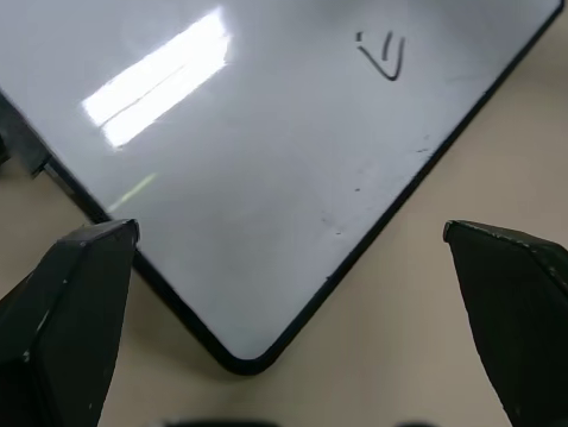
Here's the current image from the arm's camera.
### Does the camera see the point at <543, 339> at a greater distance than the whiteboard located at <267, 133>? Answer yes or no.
no

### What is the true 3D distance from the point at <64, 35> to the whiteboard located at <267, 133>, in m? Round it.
Straight line: 0.07 metres.

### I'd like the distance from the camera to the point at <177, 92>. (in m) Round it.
0.15 metres, roughly.

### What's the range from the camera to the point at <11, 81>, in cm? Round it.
I'd say 13 centimetres.

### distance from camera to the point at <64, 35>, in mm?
It's about 138 millimetres away.

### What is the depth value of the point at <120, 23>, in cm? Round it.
The depth is 15 centimetres.

